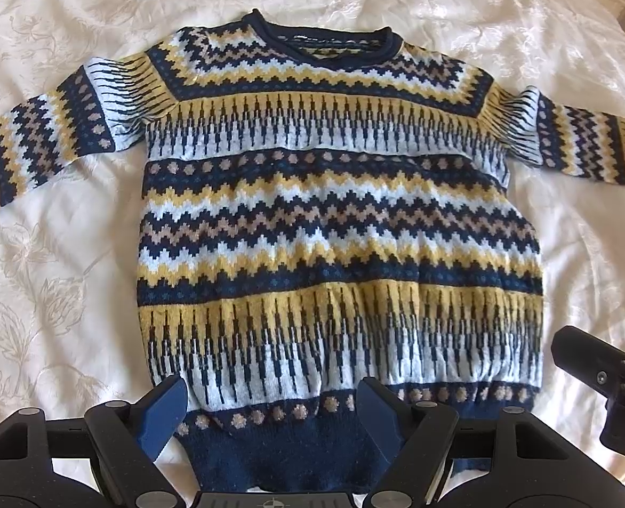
### Now find how far the white bedspread near x=11, y=311 is from the surface at x=422, y=445. Reply in plain English.
The Euclidean distance from the surface at x=422, y=445 to the white bedspread near x=11, y=311 measures 36.2 cm.

### How far is the white bedspread near x=11, y=311 from where the picture was taken? Reply in plain English.
The depth of the white bedspread near x=11, y=311 is 28.4 cm.

### How far does the camera sit from the small knitted sweater near x=331, y=215? Reply in plain English.
The small knitted sweater near x=331, y=215 appears at a camera distance of 36.3 cm.

### Kindly provide the distance between the small knitted sweater near x=331, y=215 and the surface at x=379, y=17. Reply in plain English.
A string stretched from the small knitted sweater near x=331, y=215 to the surface at x=379, y=17 would measure 35.6 cm.

### Which lies at the greater depth: the surface at x=595, y=260 or the surface at x=58, y=384? Reply in plain English.
Of the surface at x=595, y=260 and the surface at x=58, y=384, the more distant from the viewpoint is the surface at x=595, y=260.

